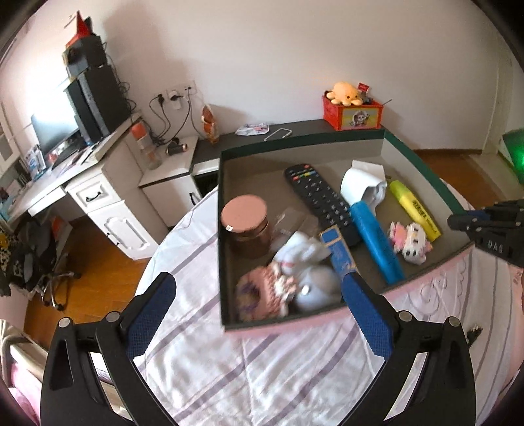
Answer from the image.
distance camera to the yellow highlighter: 20 cm
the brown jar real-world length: 6 cm
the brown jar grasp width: 4 cm
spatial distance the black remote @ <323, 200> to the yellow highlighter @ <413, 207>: 13 cm
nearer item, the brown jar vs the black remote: the brown jar
